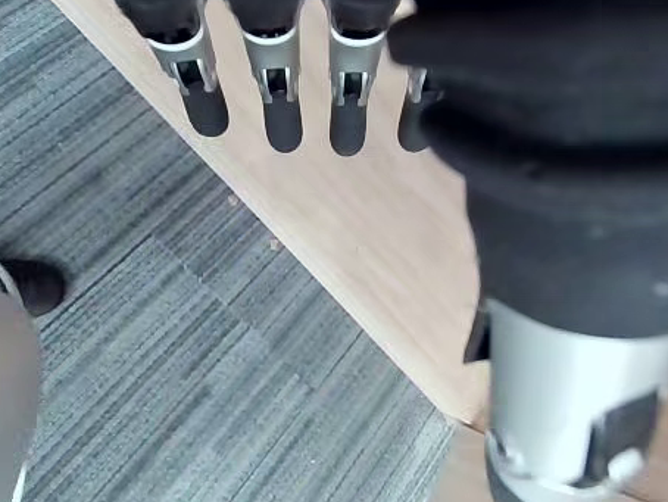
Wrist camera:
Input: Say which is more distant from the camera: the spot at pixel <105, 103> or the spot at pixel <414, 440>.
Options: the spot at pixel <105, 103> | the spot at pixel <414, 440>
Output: the spot at pixel <414, 440>
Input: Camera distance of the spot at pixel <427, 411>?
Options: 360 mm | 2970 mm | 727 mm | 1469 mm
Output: 727 mm
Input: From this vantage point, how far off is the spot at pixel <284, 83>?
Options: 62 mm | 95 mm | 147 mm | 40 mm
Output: 147 mm
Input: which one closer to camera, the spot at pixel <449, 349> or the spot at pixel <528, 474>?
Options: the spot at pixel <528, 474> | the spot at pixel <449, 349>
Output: the spot at pixel <528, 474>
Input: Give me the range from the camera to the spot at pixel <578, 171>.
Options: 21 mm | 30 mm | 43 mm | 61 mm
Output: 43 mm
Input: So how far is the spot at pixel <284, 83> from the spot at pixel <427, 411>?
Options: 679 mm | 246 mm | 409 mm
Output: 679 mm
